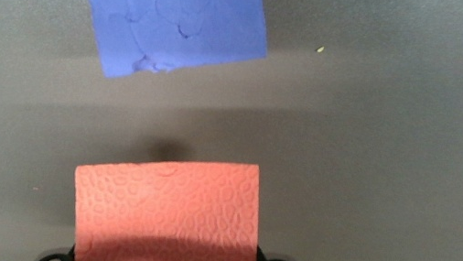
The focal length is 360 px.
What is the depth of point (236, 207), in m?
0.11
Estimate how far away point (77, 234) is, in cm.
11.4
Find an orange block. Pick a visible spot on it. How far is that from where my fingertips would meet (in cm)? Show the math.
Where the fingertips would meet: pixel (170, 245), depth ≈ 16.4 cm
Orange block: pixel (166, 230), depth ≈ 11.2 cm
Ahead = object depth - fingertip depth = 11.2 - 16.4 = -5.2 cm
Right of the fingertips ≈ 0.2 cm
Down from the fingertips ≈ -2.4 cm
Distance = sqrt(ahead^2 + right^2 + down^2) = sqrt((-5.2)^2 + 0.2^2 + (-2.4)^2) = 5.7 cm
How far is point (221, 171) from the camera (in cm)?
11.5
